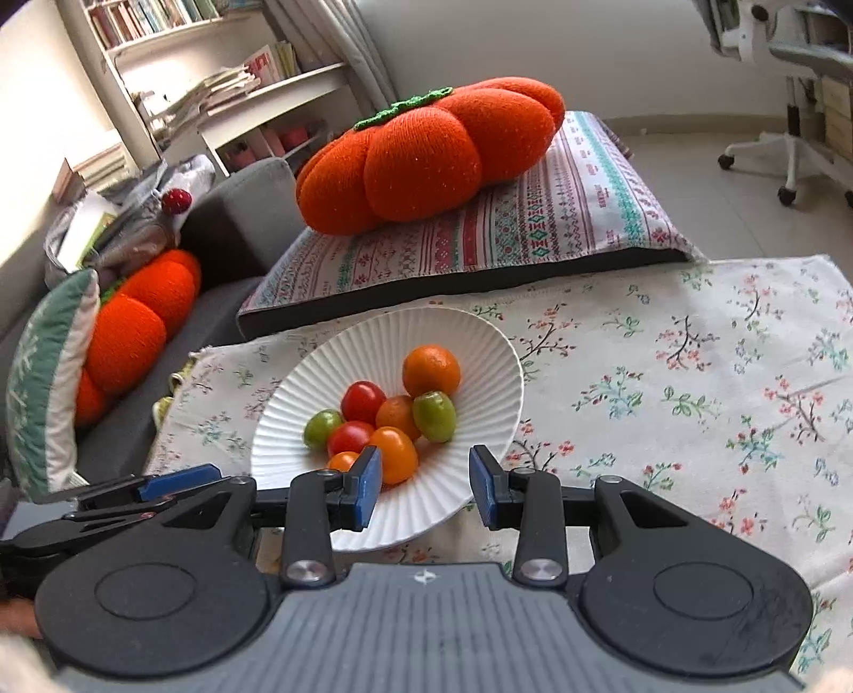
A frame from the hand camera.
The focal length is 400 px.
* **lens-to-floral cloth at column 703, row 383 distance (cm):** 23
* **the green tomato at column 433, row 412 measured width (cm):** 3
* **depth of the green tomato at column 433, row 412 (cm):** 26
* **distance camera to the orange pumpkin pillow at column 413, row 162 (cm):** 35
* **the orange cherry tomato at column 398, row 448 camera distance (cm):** 25
